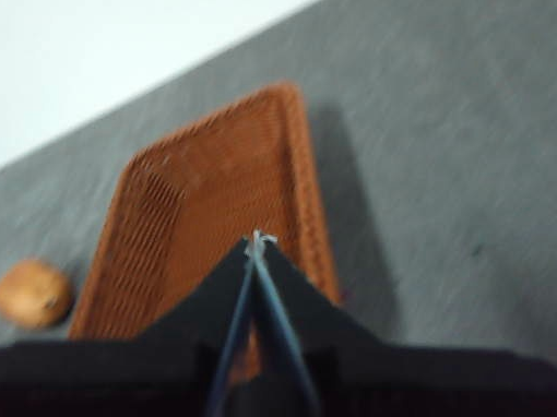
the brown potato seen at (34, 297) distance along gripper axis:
24.3 centimeters
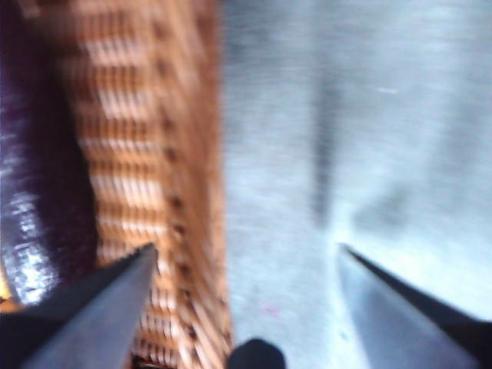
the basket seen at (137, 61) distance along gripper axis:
2.3 centimeters
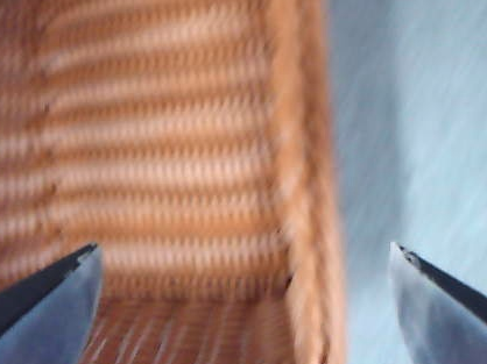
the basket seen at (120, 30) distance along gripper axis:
15.9 centimeters
